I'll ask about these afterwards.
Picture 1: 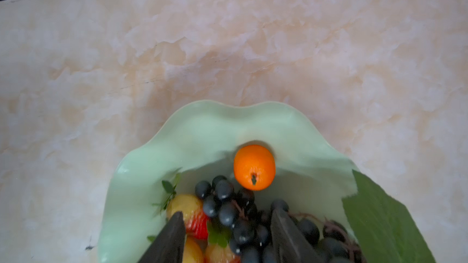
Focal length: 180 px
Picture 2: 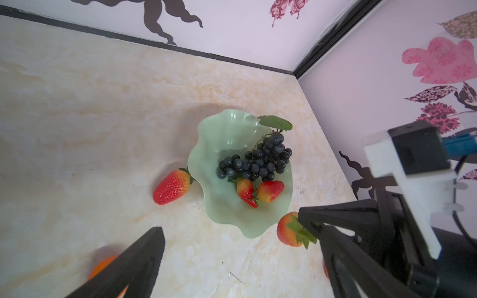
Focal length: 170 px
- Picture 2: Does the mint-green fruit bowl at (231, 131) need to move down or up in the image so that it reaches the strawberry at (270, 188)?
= down
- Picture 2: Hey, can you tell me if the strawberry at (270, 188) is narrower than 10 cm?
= yep
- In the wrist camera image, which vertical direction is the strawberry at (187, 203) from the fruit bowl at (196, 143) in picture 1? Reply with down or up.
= down
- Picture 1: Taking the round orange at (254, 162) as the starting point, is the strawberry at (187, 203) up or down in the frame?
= down
